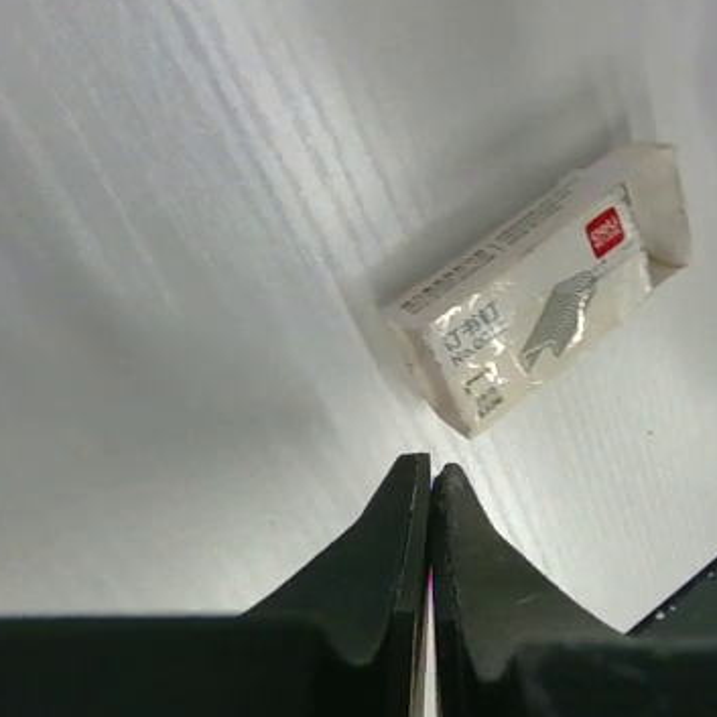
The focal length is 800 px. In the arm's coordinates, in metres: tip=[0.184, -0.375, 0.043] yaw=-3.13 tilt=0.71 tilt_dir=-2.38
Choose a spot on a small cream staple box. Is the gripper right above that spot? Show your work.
Small cream staple box: pixel (508, 313)
Spot straight below the gripper: (359, 426)
Gap right in the image ≈ 0.024 m
Gap up in the image ≈ 0.026 m
Image right, in the arm's axes = (cos(yaw), sin(yaw)) = (cos(-3.13), sin(-3.13)) = (-1.000, -0.012)
Image up, in the arm's axes = (-sin(yaw), cos(yaw)) = (0.012, -1.000)
Move = gap right · image right + gap up · image up = 0.024 · (-1.000, -0.012) + 0.026 · (0.012, -1.000) = (-0.024, -0.026) m
Goal = tip + move = (0.184, -0.375) + (-0.024, -0.026) = (0.160, -0.401) m
Distance to move = √((-0.024)² + (-0.026)²) = 0.035 m
Lined up (within 0.02 m)? 0.035 ≥ 0.02, so no
